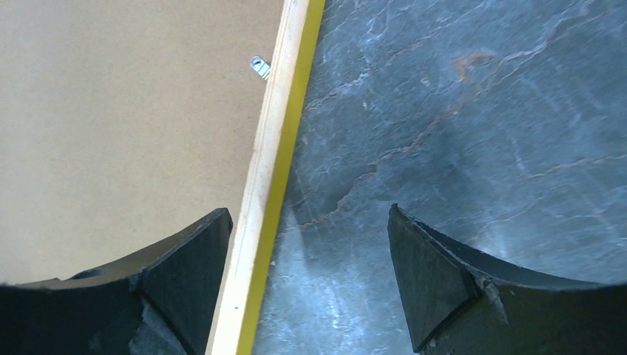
forward TCP travel left to the small metal clip: 8.6 centimeters
TCP lateral offset to the small metal clip: left by 2.9 centimeters
